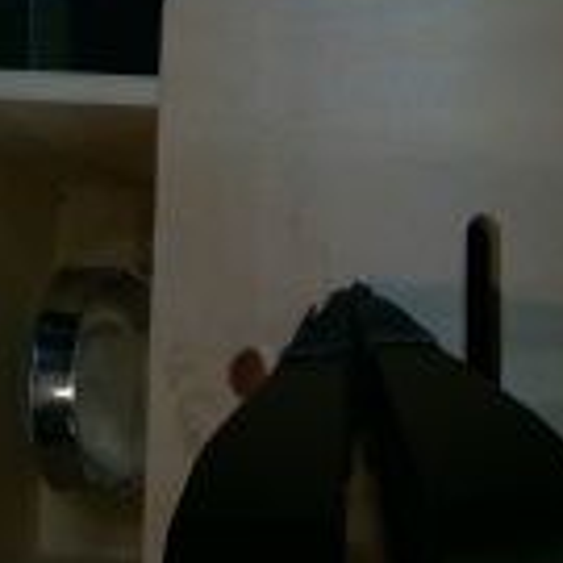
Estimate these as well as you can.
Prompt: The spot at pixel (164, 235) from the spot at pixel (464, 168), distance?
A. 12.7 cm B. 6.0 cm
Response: B.

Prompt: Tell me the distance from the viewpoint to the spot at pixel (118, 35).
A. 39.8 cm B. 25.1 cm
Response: B.

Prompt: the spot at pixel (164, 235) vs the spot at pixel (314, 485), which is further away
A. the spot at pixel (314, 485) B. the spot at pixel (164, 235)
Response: B.

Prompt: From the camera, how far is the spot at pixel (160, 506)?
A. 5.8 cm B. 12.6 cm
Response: B.

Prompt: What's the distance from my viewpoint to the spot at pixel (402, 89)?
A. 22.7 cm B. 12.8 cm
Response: B.

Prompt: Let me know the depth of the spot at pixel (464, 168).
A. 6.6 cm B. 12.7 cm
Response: B.

